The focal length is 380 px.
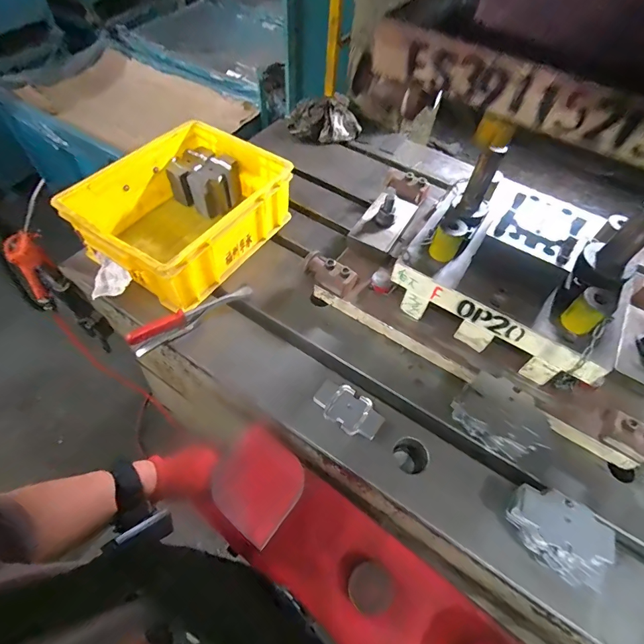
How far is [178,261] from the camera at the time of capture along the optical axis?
0.588m

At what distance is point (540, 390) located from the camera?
599mm

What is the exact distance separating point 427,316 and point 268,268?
1.073ft

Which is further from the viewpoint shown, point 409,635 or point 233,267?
point 233,267

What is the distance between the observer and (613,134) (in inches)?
13.66

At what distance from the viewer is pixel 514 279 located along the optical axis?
0.569 meters

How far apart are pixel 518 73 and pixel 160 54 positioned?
8.184 feet

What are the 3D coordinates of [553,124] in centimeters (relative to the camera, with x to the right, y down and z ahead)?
(22.1, -18.9, 36.6)

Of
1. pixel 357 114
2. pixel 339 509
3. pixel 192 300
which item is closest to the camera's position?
pixel 339 509

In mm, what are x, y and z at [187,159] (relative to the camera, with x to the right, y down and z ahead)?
(-277, -335, 791)

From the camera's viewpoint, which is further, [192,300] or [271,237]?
[271,237]

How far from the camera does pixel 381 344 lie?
0.650 meters

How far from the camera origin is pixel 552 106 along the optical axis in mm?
357

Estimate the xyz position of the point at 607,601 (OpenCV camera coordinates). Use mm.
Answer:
(351, 344, 471)

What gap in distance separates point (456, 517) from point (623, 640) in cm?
21.1

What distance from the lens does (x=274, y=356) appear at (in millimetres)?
638

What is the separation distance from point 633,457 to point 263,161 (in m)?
0.787

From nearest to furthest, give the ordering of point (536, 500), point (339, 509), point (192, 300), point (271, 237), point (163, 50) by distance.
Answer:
1. point (536, 500)
2. point (339, 509)
3. point (192, 300)
4. point (271, 237)
5. point (163, 50)

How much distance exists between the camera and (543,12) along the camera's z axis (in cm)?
39.2

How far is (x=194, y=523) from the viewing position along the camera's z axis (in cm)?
48.9

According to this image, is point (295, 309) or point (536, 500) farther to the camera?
point (295, 309)

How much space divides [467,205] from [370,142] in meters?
0.557

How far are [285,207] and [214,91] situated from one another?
6.505 feet
